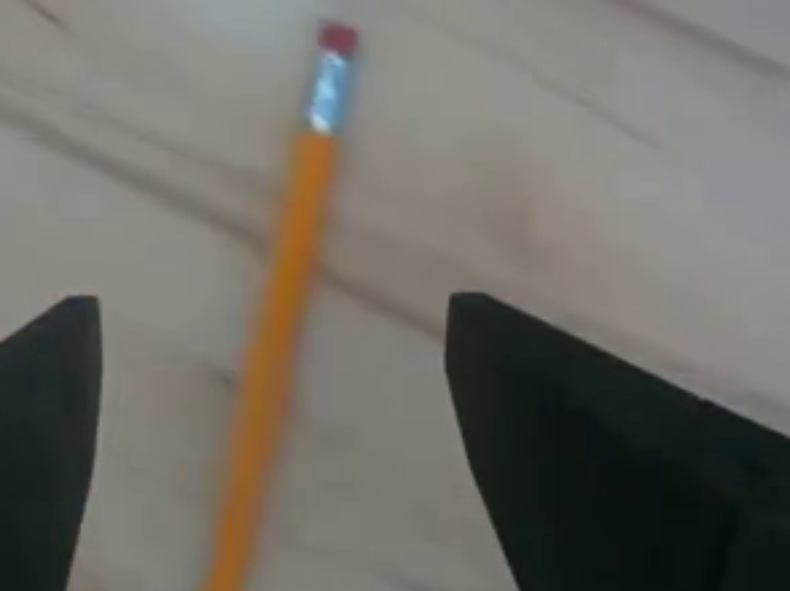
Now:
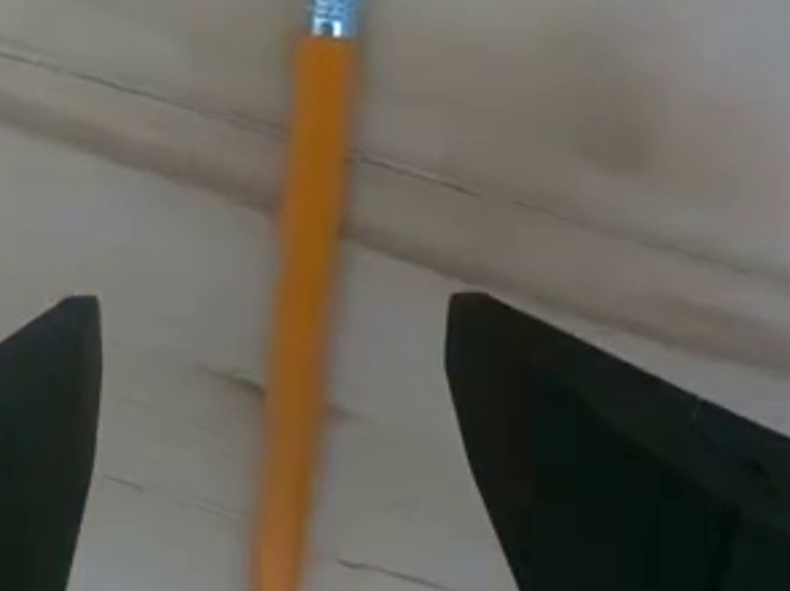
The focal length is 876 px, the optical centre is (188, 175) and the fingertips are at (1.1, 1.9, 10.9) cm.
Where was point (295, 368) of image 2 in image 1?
[265, 370]
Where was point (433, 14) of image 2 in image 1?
[395, 129]
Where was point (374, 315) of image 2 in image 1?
[330, 337]
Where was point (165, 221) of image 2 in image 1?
[183, 247]
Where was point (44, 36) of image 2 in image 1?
[122, 108]
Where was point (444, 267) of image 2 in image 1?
[384, 307]
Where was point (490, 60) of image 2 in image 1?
[428, 166]
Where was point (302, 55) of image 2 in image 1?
[300, 141]
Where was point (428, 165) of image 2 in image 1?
[379, 234]
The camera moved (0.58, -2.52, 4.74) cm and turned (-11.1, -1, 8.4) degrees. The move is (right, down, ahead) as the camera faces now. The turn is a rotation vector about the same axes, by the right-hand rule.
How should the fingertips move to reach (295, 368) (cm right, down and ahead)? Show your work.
Same point in image 1: (265, 370)
Lens distortion: small
Corrected for the turn = (265, 370) rotated by (11.1, 1, -8.4) degrees = (293, 184)
Shift in y = 184 − 368 = -184 px
Pixels from centre = 184 − 175 = 9 px
Depth = (focal length × move down − pixels from centre × move ahead) ÷ shift = (876 × (-2.52) − 9 × 4.74) ÷ (-184) = (-2207.52 − 42.66) ÷ (-184) = -2250.18 ÷ (-184) = 12.2 cm
Right of the camera = (x − centre x) × depth ÷ focal length = (295 − 188) × 12.2 ÷ 876 = 1.5 cm
Down from the camera = (y − centre y) × depth ÷ focal length = (368 − 175) × 12.2 ÷ 876 = 2.7 cm
From the fingertips = (right, down, depth) − fingertips = (1.5, 2.7, 12.2) − (1.1, 1.9, 10.9) = (0.4, 0.8, 1.3) cm
Is that point where the fingertips would close? maybe
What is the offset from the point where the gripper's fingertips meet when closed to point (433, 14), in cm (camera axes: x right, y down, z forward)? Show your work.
Same point in image 1: (395, 129)
Lens distortion: small
Corrected for the turn = (395, 129) rotated by (11.1, 1, -8.4) degrees = (396, -78)
Shift in y = -78 − 14 = -92 px
Pixels from centre = -78 − 175 = -253 px
Depth = (focal length × move down − pixels from centre × move ahead) ÷ shift = (876 × (-2.52) − (-253) × 4.74) ÷ (-92) = (-2207.52 − (-1199.22)) ÷ (-92) = -1008.3 ÷ (-92) = 11.0 cm
Right of the camera = (x − centre x) × depth ÷ focal length = (433 − 188) × 11.0 ÷ 876 = 3.1 cm
Down from the camera = (y − centre y) × depth ÷ focal length = (14 − 175) × 11.0 ÷ 876 = -2.0 cm
From the fingertips = (right, down, depth) − fingertips = (3.1, -2.0, 11.0) − (1.1, 1.9, 10.9) = (2.0, -3.9, 0.1) cm
Is that point where the fingertips would close? no
